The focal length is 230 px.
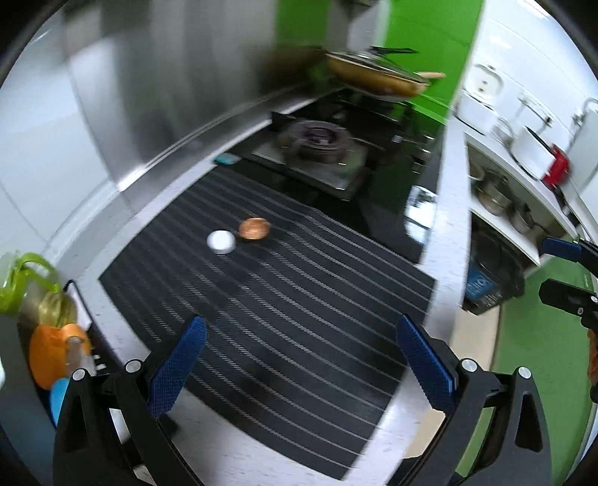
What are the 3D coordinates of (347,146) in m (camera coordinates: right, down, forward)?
(0.087, -0.199, 0.392)

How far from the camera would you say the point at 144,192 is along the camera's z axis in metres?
0.327

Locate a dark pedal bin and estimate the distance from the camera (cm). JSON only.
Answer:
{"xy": [489, 272], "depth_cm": 82.8}

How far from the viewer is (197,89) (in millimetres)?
309

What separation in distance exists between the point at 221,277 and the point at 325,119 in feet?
1.592

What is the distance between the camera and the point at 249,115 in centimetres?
45.7

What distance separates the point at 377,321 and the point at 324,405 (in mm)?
121

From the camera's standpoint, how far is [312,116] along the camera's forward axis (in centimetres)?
53.8

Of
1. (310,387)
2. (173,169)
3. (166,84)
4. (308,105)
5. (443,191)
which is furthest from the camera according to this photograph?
(308,105)

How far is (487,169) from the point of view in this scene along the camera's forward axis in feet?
3.153

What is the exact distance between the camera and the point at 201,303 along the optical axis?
26.1 centimetres

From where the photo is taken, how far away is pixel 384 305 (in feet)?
0.913

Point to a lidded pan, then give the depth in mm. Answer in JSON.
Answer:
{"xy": [377, 74], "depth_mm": 424}

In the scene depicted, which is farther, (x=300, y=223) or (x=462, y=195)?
(x=462, y=195)

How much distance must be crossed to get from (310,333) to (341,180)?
0.260 m

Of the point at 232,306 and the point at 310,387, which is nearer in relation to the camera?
the point at 310,387

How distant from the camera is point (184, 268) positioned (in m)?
0.285

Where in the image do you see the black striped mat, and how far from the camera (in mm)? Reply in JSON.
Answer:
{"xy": [292, 298], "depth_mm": 276}

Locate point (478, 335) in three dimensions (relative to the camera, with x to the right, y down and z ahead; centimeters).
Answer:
(106.9, 49.8, 101.3)

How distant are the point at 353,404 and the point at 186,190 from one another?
0.414 m

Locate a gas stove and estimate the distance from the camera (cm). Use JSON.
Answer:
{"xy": [317, 149], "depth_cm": 37.7}

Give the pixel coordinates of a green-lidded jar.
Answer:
(33, 284)
